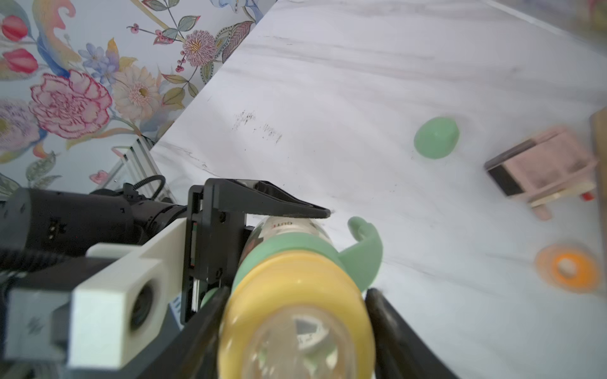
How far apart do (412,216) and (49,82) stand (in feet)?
2.43

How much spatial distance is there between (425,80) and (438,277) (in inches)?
12.37

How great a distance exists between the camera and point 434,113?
36.8 cm

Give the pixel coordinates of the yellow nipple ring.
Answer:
(289, 279)

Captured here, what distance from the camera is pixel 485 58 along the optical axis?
0.36 meters

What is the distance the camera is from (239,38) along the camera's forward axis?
60.8cm

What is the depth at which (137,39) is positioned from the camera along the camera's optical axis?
47.3cm

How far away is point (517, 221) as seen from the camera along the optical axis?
30.5 centimetres

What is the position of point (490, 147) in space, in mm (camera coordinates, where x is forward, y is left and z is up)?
(332, -305, 50)

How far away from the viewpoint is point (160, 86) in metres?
0.57

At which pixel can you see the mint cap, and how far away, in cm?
(436, 137), 31.9 cm

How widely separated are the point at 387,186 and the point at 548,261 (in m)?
0.22

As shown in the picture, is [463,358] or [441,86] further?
[441,86]

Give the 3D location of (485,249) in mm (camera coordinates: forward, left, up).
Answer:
(310, -276, -92)

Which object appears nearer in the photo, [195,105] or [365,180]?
[365,180]

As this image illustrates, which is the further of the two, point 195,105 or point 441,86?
point 195,105

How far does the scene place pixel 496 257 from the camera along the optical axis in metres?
0.30

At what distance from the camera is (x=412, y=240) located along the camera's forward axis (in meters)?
0.34

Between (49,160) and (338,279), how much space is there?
0.77 metres
